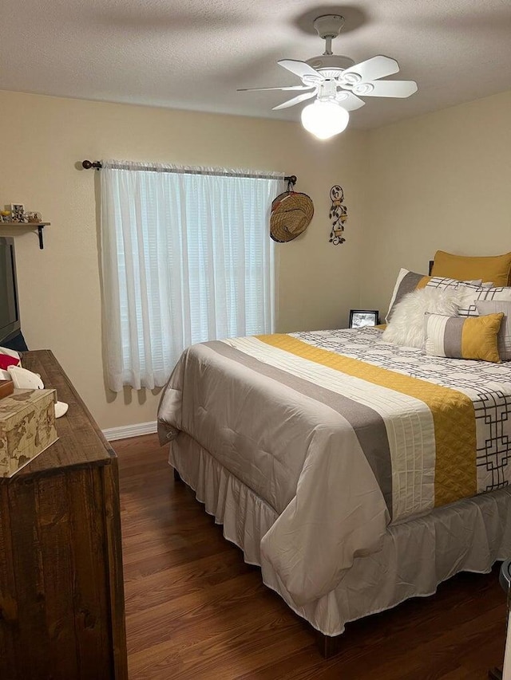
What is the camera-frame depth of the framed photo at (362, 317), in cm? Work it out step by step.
Edge pixels: (348, 319), (378, 319)
Actual size parallel to the image plane ~ 25.9 cm
Size in pixels = 378 - 348 = 30 px
Focal length ~ 530 px
Depth = focal length * actual size / size in pixels = 530 * 25.9 / 30 = 457.6 cm
